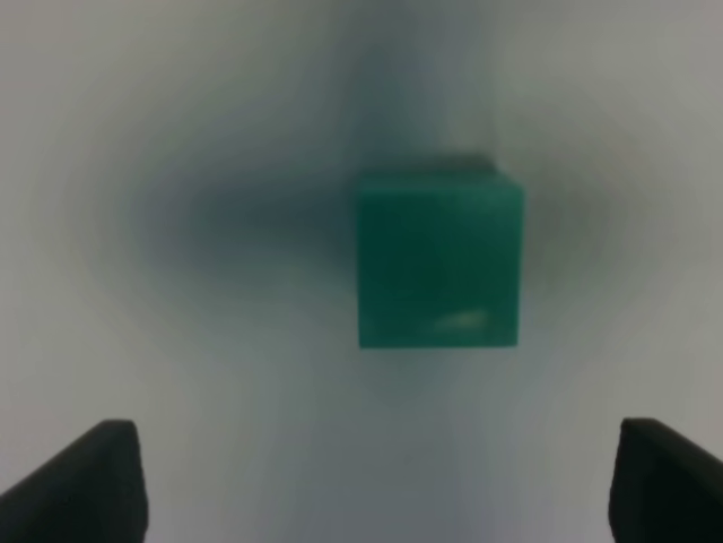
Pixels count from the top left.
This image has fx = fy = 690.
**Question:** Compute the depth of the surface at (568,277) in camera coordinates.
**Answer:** It's roughly 0.209 m from the lens.

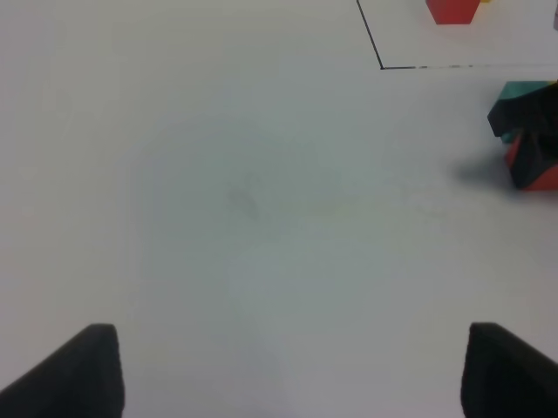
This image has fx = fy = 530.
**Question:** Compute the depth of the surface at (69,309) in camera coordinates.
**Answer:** It's roughly 0.354 m from the lens.

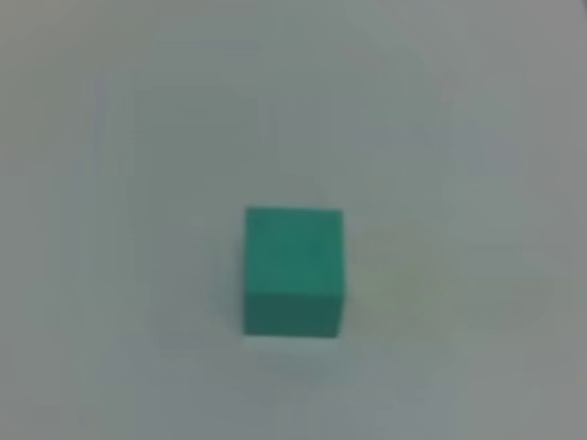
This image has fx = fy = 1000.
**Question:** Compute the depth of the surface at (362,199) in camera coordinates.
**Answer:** It's roughly 0.441 m from the lens.

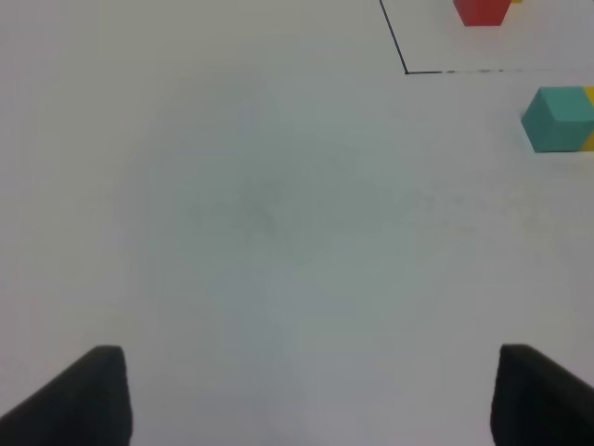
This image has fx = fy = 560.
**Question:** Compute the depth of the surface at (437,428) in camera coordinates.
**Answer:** It's roughly 0.331 m from the lens.

